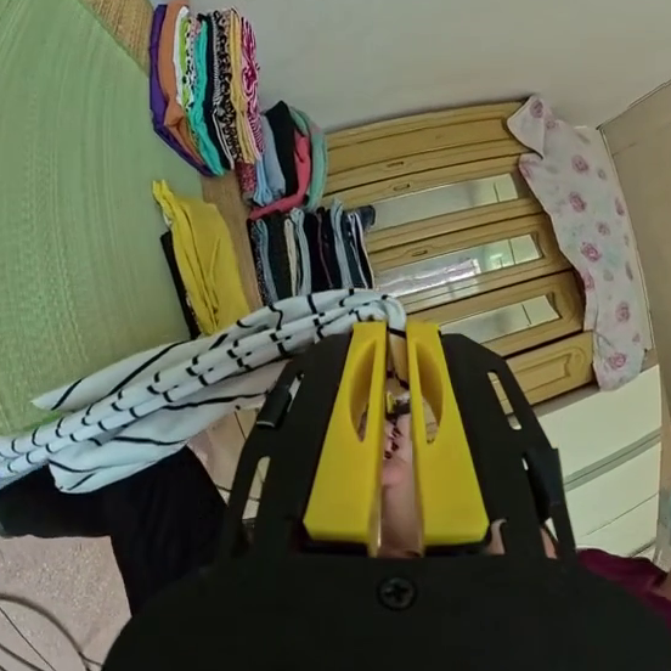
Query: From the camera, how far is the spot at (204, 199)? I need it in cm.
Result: Approximately 138 centimetres.
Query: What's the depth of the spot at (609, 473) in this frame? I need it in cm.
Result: 260 centimetres, roughly.
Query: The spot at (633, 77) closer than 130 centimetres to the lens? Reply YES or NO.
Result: NO
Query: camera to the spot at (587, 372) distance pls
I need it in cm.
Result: It's about 252 centimetres away.
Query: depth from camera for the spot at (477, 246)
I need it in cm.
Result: About 250 centimetres from the camera.
